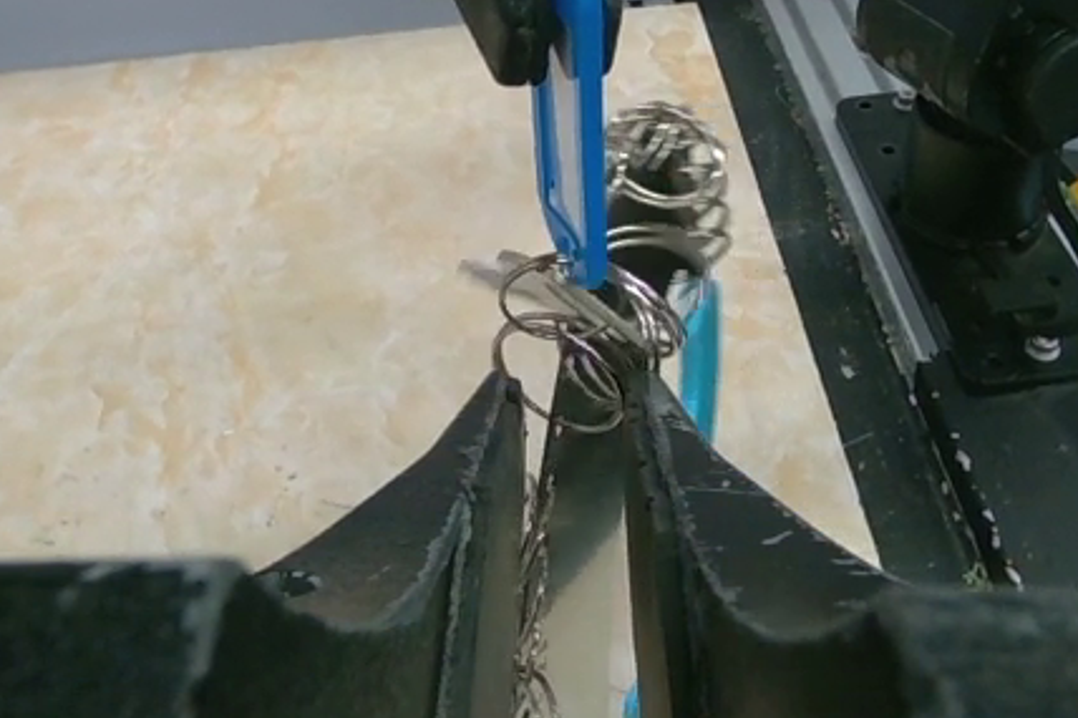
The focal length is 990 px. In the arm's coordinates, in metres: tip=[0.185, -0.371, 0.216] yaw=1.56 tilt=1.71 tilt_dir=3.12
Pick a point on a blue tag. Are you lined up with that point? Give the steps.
Blue tag: at (567, 107)
Spot straight below the gripper: (575, 398)
Gap right in the picture: about 0.006 m
Gap up in the picture: about -0.002 m
Picture right, in the arm's axes = (cos(yaw), sin(yaw)) = (cos(1.56), sin(1.56)) = (0.011, 1.000)
Picture up, in the arm's axes = (-sin(yaw), cos(yaw)) = (-1.000, 0.011)
Move = gap right * picture right + gap up * picture up = 0.006 * (0.011, 1.000) + (-0.002) * (-1.000, 0.011) = (0.002, 0.006) m
Target = tip + move = (0.185, -0.371) + (0.002, 0.006) = (0.187, -0.365) m
Length of the move = sqrt(0.002^2 + 0.006^2) = 0.006 m
Lined up (within 0.02 m)? 0.006 < 0.02, so yes
